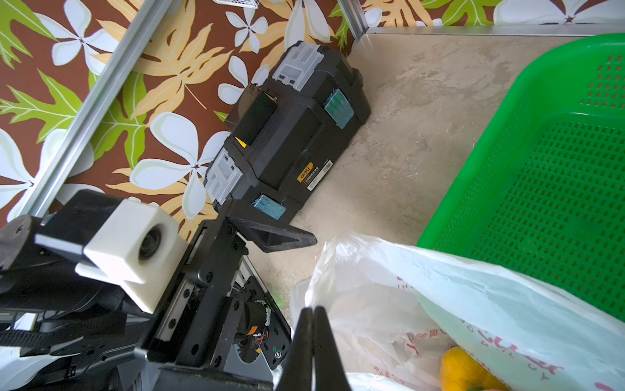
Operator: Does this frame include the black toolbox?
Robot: Yes.
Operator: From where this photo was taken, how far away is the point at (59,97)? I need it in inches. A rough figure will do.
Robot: 15
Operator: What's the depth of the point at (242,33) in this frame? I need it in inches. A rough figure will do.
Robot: 20
